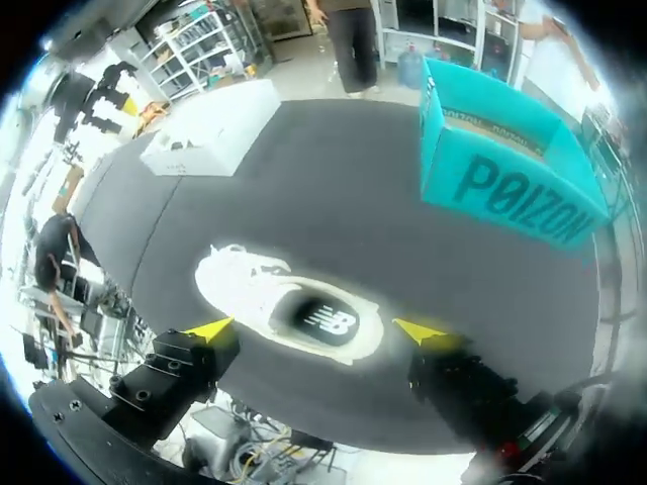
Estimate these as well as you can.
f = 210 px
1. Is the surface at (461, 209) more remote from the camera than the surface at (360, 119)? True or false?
False.
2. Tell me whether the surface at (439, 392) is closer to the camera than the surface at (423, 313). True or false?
True.
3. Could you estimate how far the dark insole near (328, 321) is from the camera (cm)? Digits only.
25.2
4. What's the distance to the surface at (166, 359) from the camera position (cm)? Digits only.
6.0
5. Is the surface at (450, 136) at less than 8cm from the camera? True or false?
False.
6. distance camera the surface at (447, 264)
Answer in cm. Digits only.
27.9
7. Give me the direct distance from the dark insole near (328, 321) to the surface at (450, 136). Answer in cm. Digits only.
27.1
